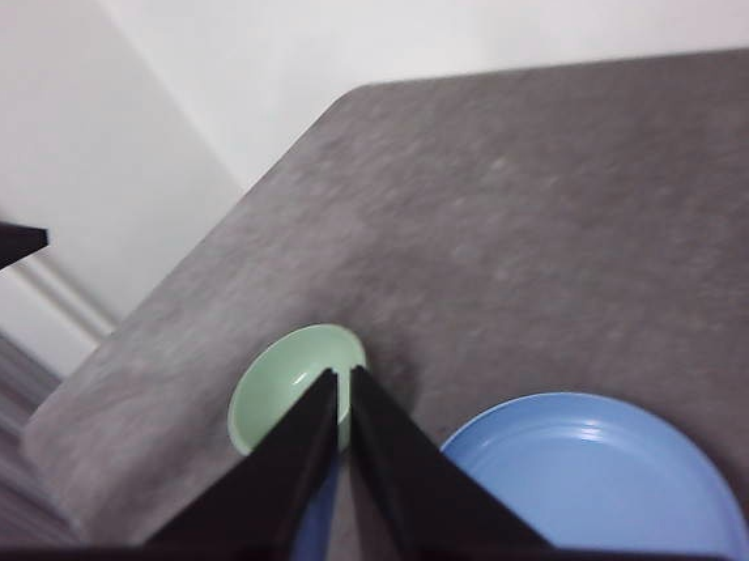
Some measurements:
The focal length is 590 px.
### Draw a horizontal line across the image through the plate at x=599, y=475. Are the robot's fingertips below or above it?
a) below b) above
b

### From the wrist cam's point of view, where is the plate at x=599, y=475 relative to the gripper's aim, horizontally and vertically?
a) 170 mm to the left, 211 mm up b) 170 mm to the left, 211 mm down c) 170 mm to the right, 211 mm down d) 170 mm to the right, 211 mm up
c

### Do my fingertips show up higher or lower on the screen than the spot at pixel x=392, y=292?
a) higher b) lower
b

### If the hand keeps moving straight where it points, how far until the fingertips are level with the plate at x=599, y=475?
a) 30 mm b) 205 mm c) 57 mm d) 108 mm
b

